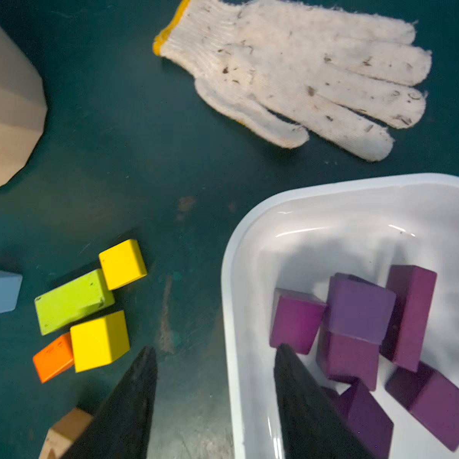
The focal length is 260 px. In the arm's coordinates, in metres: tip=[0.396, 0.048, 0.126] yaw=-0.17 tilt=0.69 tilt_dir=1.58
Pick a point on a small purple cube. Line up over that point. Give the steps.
Small purple cube: at (300, 310)
Going straight down, the gripper lands at: (224, 333)
Gap right in the picture ~ 0.046 m
Gap up in the picture ~ 0.009 m
Picture right, in the arm's axes = (cos(yaw), sin(yaw)) = (cos(-0.17), sin(-0.17)) = (0.986, -0.169)
Picture up, in the arm's axes = (-sin(yaw), cos(yaw)) = (0.169, 0.986)
Move = gap right * picture right + gap up * picture up = 0.046 * (0.986, -0.169) + 0.009 * (0.169, 0.986) = (0.047, 0.001) m
Target = tip + move = (0.396, 0.048) + (0.047, 0.001) = (0.443, 0.049) m
Length of the move = sqrt(0.047**2 + 0.001**2) = 0.047 m
Lined up before moving (within 0.02 m)? 0.047 >= 0.02, so no
